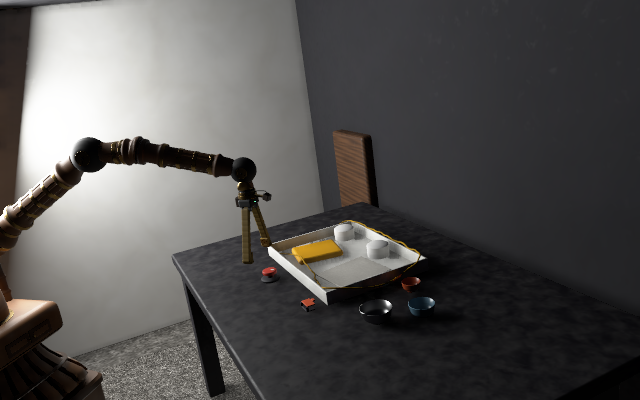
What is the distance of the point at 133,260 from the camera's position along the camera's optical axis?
322.2cm

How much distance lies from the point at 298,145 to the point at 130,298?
140.8 centimetres

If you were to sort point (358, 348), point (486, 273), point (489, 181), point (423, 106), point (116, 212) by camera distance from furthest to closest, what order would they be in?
point (116, 212) → point (423, 106) → point (489, 181) → point (486, 273) → point (358, 348)

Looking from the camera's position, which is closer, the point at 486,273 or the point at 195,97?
the point at 486,273

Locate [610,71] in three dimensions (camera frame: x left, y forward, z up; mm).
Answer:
(-829, 1541, 367)

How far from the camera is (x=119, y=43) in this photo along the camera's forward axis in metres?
2.946

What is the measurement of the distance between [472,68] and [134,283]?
2.308 metres

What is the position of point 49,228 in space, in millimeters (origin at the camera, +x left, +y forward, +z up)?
(1496, 2987, -158)

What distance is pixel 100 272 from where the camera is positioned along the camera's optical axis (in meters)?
3.154

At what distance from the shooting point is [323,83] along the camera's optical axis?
3.237 metres

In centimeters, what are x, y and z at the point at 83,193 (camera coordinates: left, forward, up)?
(132.5, 302.5, 3.6)

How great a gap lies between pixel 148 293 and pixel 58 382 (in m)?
1.125

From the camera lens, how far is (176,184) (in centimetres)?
323.8

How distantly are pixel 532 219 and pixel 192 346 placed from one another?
6.798 ft

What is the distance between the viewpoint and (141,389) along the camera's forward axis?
279.5cm

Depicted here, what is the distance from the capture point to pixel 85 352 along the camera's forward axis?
3.212 m

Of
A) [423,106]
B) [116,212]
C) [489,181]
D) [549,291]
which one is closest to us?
[549,291]

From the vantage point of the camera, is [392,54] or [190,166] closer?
[190,166]

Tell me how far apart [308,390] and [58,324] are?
1377 mm

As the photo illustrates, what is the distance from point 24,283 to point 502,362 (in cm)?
263.8

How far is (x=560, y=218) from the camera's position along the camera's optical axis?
1837 millimetres

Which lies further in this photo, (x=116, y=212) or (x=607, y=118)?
(x=116, y=212)

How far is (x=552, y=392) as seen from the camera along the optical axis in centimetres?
127.7
